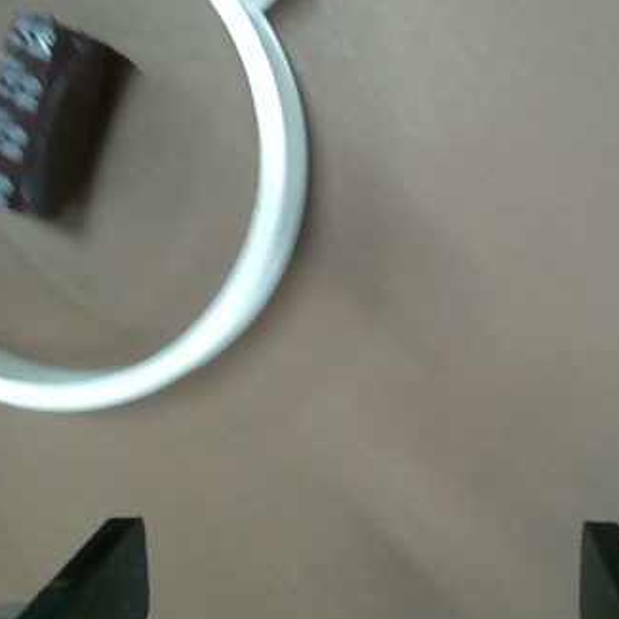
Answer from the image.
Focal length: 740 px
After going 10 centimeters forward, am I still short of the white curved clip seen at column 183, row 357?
no
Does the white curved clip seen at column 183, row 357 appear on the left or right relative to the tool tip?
left
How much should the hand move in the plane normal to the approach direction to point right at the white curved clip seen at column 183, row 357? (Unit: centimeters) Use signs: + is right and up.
(-6.1, 3.2)
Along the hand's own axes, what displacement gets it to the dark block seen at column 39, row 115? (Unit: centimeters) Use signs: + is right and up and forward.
(-10.6, 10.8, 7.4)
